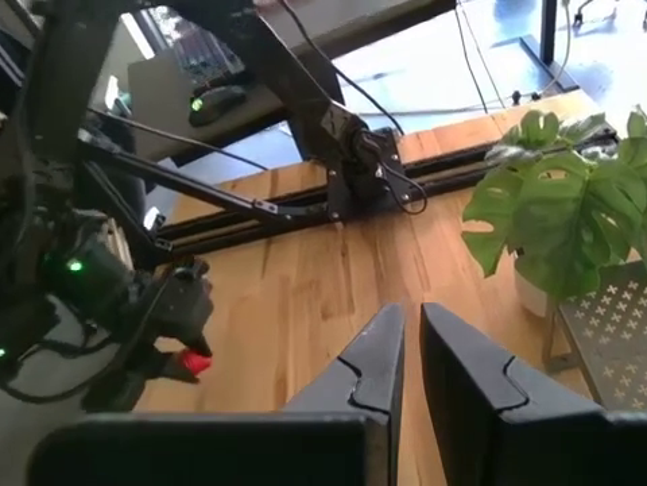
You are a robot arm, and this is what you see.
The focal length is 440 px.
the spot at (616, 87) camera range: 2.08 metres
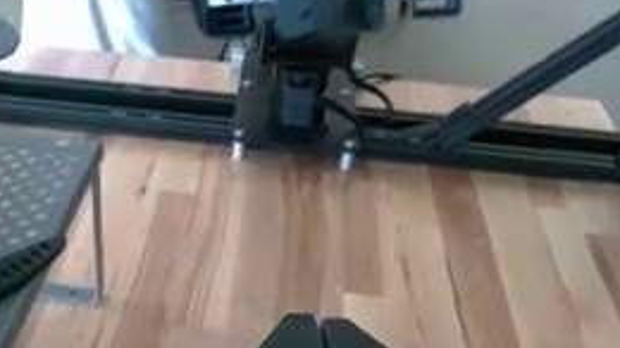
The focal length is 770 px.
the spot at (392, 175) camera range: 0.77 metres
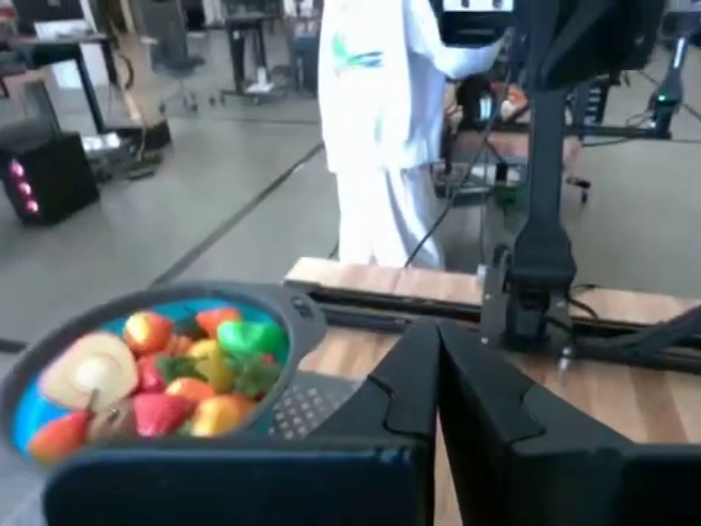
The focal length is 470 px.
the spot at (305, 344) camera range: 0.34 metres
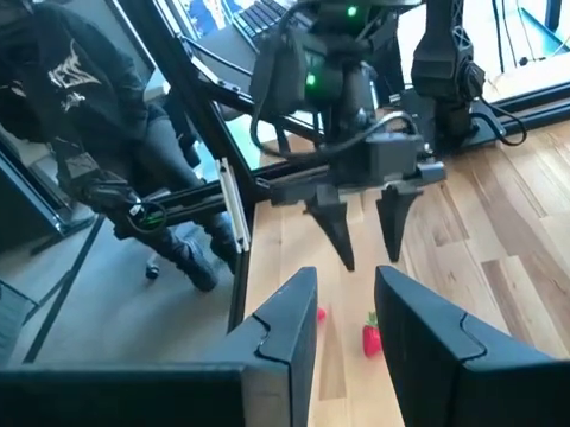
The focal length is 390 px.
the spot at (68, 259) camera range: 2.30 metres
